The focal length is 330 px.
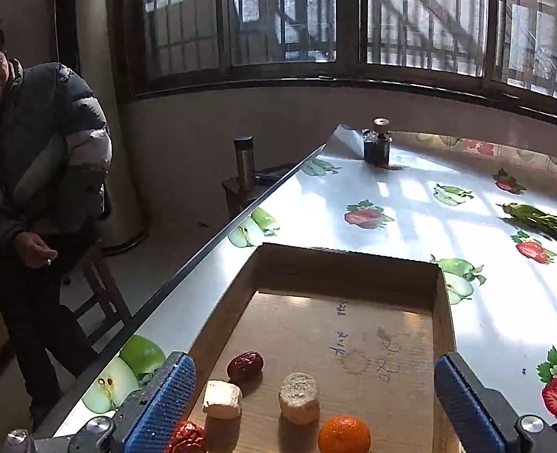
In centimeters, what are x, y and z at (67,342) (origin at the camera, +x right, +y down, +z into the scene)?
(-59.6, 29.6, 73.6)

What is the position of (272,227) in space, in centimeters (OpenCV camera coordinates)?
(-0.8, 0.1, 44.0)

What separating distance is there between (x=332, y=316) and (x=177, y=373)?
0.221m

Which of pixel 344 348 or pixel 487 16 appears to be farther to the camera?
pixel 487 16

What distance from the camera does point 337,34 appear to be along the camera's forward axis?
124.8 centimetres

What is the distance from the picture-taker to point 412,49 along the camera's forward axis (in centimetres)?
116.1

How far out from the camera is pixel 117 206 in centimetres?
171.5

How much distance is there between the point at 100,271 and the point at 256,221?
90.0cm

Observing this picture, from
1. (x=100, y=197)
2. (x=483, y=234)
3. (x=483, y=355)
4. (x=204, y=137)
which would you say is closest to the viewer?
(x=483, y=355)

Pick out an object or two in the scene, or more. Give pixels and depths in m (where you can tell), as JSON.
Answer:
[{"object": "round tan chunk", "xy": [299, 397], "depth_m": 0.197}, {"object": "puffy coat", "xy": [33, 158]}, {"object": "pale square chunk", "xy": [221, 399], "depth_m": 0.202}, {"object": "brighter red date", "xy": [184, 446], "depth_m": 0.177}, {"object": "cardboard box", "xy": [442, 330], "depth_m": 0.249}]

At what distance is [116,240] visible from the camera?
175.1cm

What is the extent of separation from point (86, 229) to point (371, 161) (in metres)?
0.821

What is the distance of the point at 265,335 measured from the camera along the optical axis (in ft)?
0.939

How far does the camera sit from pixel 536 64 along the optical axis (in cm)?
91.1

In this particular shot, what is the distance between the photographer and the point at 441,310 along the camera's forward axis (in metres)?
0.266

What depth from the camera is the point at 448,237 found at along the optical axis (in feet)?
1.324

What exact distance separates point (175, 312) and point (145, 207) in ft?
6.162

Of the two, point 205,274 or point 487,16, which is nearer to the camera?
point 205,274
